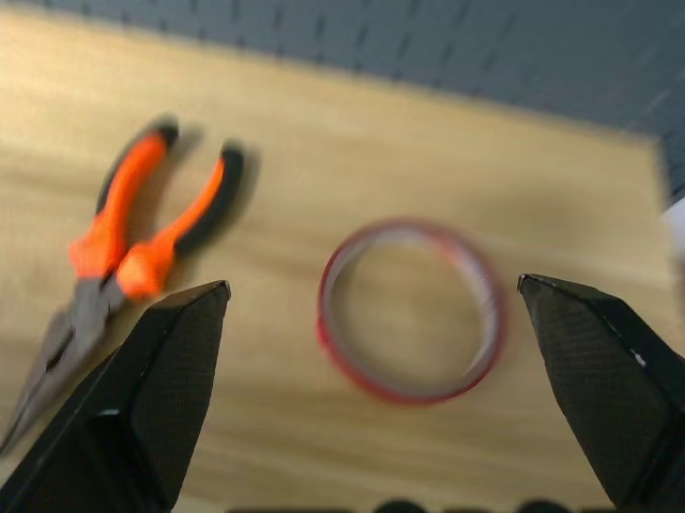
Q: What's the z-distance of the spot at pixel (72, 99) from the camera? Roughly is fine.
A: 23cm
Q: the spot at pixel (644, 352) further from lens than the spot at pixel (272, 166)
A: no
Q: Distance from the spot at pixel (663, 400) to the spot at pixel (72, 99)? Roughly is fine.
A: 27cm
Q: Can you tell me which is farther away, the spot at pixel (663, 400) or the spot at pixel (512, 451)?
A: the spot at pixel (512, 451)
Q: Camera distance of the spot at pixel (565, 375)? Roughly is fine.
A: 9cm
